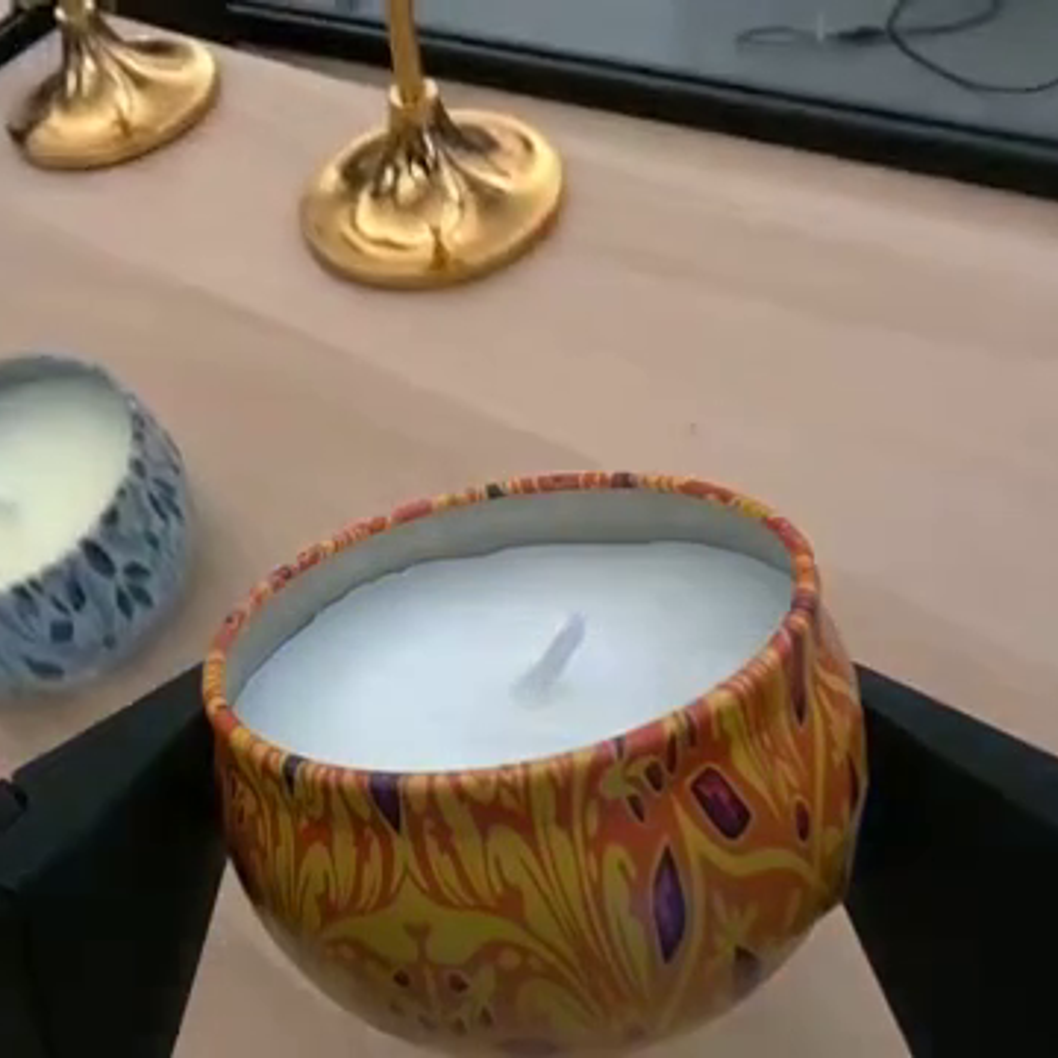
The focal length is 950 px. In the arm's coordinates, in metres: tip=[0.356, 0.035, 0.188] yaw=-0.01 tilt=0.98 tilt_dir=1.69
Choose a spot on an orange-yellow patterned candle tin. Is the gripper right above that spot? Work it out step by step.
Orange-yellow patterned candle tin: pixel (536, 692)
Where the gripper would land: (510, 696)
Gap right in the image ≈ 0.004 m
Gap up in the image ≈ -0.009 m
Image right, in the arm's axes = (cos(yaw), sin(yaw)) = (cos(-0.01), sin(-0.01)) = (1.000, -0.010)
Image up, in the arm's axes = (-sin(yaw), cos(yaw)) = (0.010, 1.000)
Move = gap right × image right + gap up × image up = 0.004 × (1.000, -0.010) + (-0.009) × (0.010, 1.000) = (0.004, -0.009) m
Target = tip + move = (0.356, 0.035) + (0.004, -0.009) = (0.360, 0.026) m
Distance to move = √(0.004² + (-0.009)²) = 0.010 m
Lined up (within 0.02 m)? 0.010 < 0.02, so yes
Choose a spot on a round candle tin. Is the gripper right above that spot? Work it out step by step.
Round candle tin: pixel (33, 636)
Where the gripper would land: (510, 696)
Gap right in the image ≈ -0.079 m
Gap up in the image ≈ 0.027 m
Image right, in the arm's axes = (cos(yaw), sin(yaw)) = (cos(-0.01), sin(-0.01)) = (1.000, -0.010)
Image up, in the arm's axes = (-sin(yaw), cos(yaw)) = (0.010, 1.000)
Move = gap right × image right + gap up × image up = -0.079 × (1.000, -0.010) + 0.027 × (0.010, 1.000) = (-0.079, 0.028) m
Target = tip + move = (0.356, 0.035) + (-0.079, 0.028) = (0.277, 0.063) m
Distance to move = √((-0.079)² + 0.028²) = 0.084 m
Lined up (within 0.02 m)? 0.084 ≥ 0.02, so no
